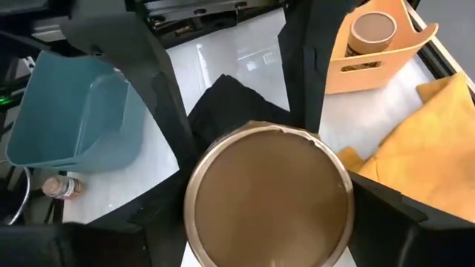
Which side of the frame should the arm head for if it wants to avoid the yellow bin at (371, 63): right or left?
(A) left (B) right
(A)
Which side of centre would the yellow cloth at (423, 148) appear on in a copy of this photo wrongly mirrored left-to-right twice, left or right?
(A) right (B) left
(A)
